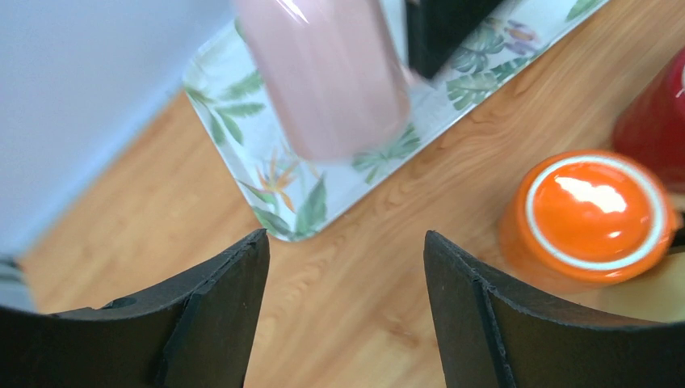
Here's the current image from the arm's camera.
Input: Lateral offset direction of the leaf-print tray @ <298, 191> relative to the TCP: left or right? Use a full sentence.
Output: For alignment with the leaf-print tray @ <298, 191>, the direction of travel is left.
Input: Would the gripper have to move left or right to meet the orange mug? Use a full sentence.
Output: The lateral correction needed for the orange mug is to the right.
Input: fingertips to the orange mug, forward component along the approach axis only (cm)? Use a full sentence.
Output: The orange mug lies ahead of the gripper tips, along the gripper axis, by 3.6 centimeters.
